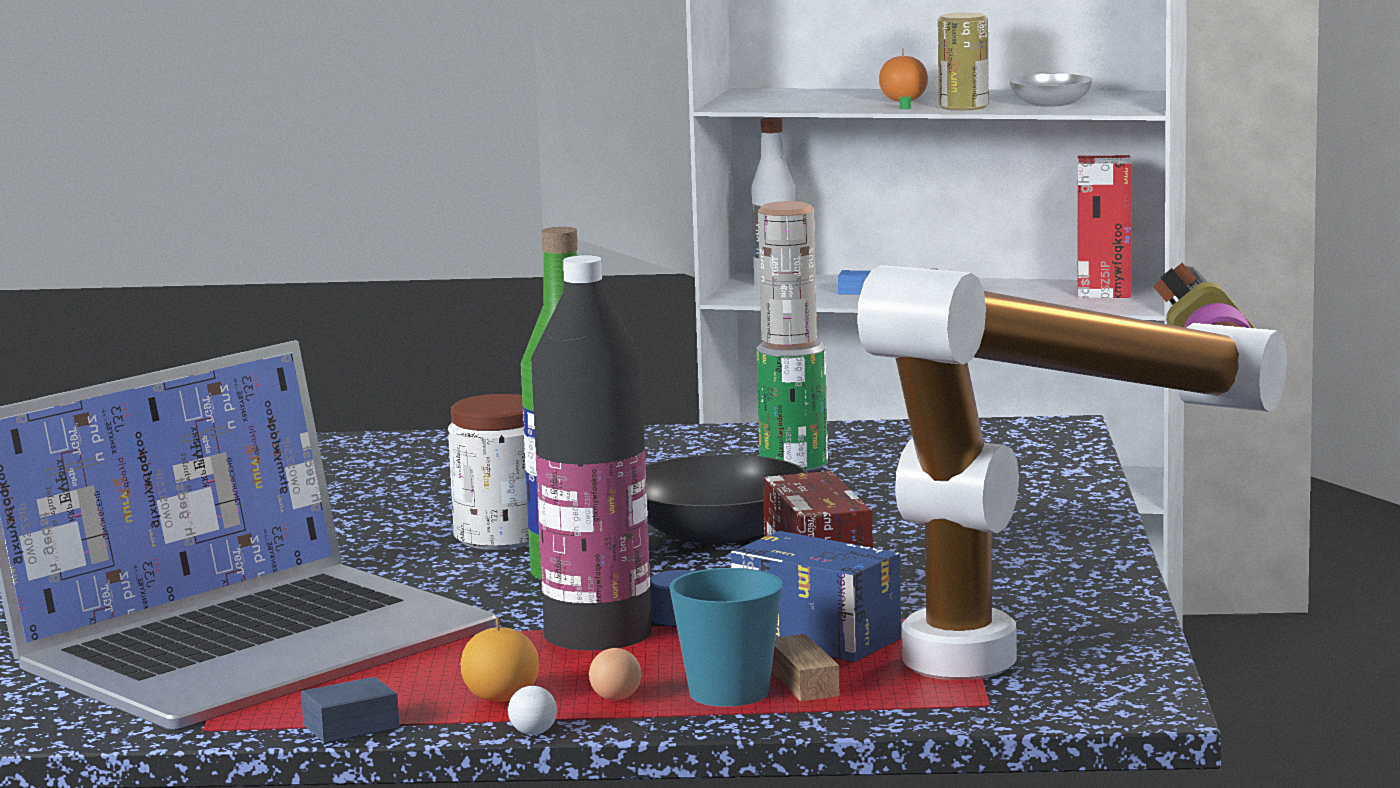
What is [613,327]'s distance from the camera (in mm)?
2446

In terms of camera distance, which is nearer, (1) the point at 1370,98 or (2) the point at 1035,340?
(2) the point at 1035,340

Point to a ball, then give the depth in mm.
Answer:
(532,710), 2287 mm

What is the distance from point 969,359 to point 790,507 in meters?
0.326

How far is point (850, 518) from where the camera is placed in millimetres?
2558

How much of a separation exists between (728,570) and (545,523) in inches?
6.76

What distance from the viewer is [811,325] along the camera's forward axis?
2.952 metres

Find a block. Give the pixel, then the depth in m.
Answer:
(350,709), 2.303 m

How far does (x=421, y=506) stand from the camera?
290.6cm

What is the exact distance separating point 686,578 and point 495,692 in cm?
17.0

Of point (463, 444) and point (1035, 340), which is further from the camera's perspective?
point (463, 444)

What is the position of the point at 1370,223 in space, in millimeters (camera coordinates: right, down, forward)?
(1081, -275, 4997)

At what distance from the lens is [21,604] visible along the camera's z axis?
2.487m

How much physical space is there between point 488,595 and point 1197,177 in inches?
78.54

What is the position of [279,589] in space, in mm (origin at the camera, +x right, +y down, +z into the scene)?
(-357, 166, 2629)

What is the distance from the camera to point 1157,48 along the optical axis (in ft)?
13.704

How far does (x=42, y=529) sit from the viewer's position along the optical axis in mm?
2504

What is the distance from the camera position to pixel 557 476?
245.7 centimetres

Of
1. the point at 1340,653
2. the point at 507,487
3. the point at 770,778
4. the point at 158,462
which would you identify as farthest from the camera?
the point at 1340,653
